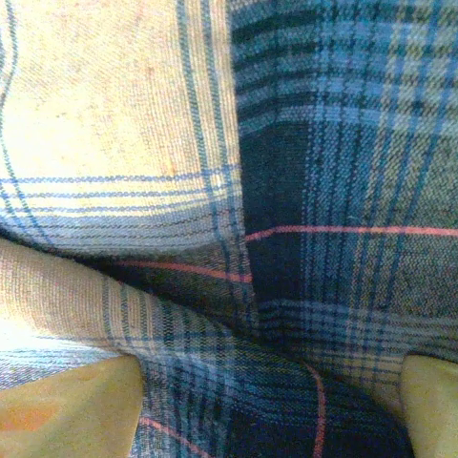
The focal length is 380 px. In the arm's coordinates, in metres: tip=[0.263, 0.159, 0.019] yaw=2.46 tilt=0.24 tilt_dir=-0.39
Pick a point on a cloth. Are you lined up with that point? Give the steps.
Cloth: pixel (321, 190)
Where the gripper would land: (271, 374)
Offset right in the image ≈ 0.008 m
Offset up in the image ≈ 0.047 m
Image right, in the arm's axes = (cos(yaw), sin(yaw)) = (cos(2.46), sin(2.46)) = (-0.777, 0.630)
Image up, in the arm's axes = (-sin(yaw), cos(yaw)) = (-0.630, -0.777)
Move = offset right × image right + offset up × image up = 0.008 × (-0.777, 0.630) + 0.047 × (-0.630, -0.777) = (-0.036, -0.031) m
Goal = tip + move = (0.263, 0.159) + (-0.036, -0.031) = (0.227, 0.128) m
Distance to move = √((-0.036)² + (-0.031)²) = 0.048 m
Lined up (within 0.02 m)? 0.048 ≥ 0.02, so no
